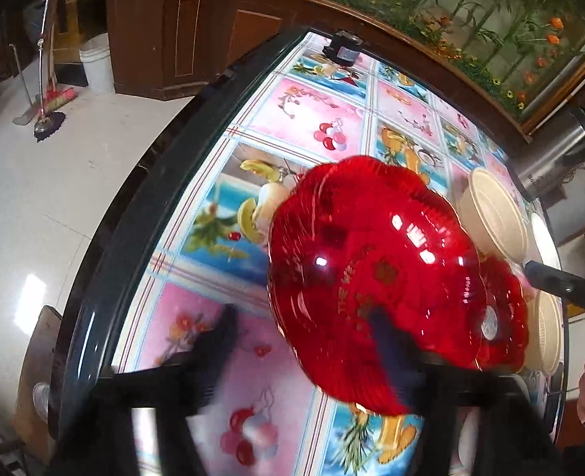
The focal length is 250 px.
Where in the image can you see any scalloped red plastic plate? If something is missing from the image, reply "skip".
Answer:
x=372, y=268
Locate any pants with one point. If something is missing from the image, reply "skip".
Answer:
skip
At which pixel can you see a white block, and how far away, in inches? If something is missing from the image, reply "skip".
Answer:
skip
